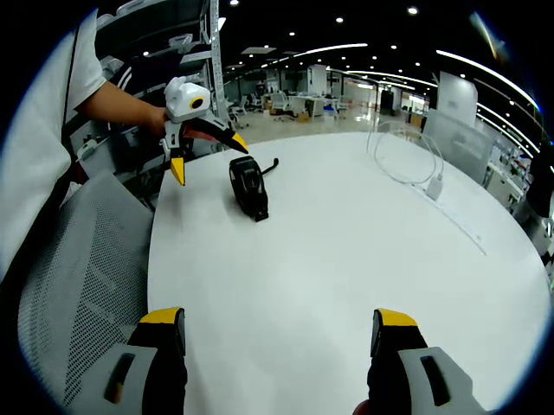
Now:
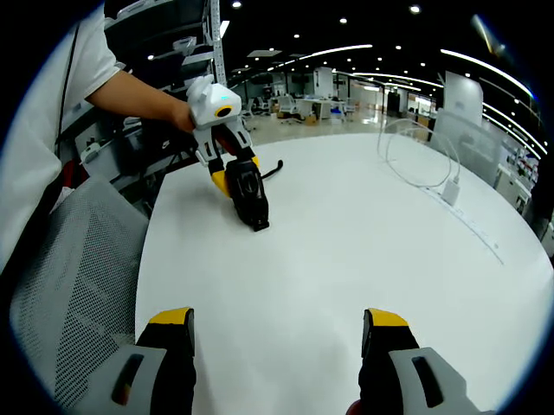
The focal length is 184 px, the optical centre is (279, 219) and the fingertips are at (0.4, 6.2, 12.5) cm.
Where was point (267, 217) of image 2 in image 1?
[267, 209]
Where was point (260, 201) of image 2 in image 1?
[260, 195]
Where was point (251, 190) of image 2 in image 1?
[253, 186]
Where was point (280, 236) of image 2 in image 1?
[279, 226]
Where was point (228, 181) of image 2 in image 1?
[232, 176]
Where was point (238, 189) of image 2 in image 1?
[242, 184]
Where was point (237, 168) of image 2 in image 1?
[240, 165]
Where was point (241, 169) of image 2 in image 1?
[244, 167]
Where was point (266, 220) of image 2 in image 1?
[266, 212]
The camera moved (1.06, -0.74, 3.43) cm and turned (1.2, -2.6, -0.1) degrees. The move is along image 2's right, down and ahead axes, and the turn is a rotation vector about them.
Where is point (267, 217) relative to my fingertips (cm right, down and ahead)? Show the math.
Same point in image 1: (267, 209)
Lens distortion: small
With the camera's turn undone = (267, 209) rotated by (-1.2, 2.6, 0.1) degrees = (275, 213)
Shift in x = 275 - 267 = 8 px, too small to triangulate
Estimated depth ~ 26.6 cm
Right of the camera = (x - centre x) * depth / focal length = (267 - 279) * 26.6 / 184 = -1.7 cm
Down from the camera = (y - centre y) * depth / focal length = (217 - 219) * 26.6 / 184 = -0.3 cm
Offset = (right, down, depth) - fingertips = (-1.7, -0.3, 26.6) - (0.4, 6.2, 12.5) = (-2.1, -6.5, 14.1) cm
Between the fingers? no
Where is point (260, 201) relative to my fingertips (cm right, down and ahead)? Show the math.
Same point in image 1: (260, 195)
Lens distortion: small
With the camera's turn undone = (260, 195) rotated by (-1.2, 2.6, 0.1) degrees = (268, 199)
Shift in x = 268 - 260 = 8 px, too small to triangulate
Estimated depth ~ 25.5 cm
Right of the camera ~ -2.8 cm
Down from the camera ~ -2.6 cm
Offset = (right, down, depth) - fingertips = (-2.8, -2.6, 25.5) - (0.4, 6.2, 12.5) = (-3.2, -8.8, 13.0) cm
Between the fingers? no
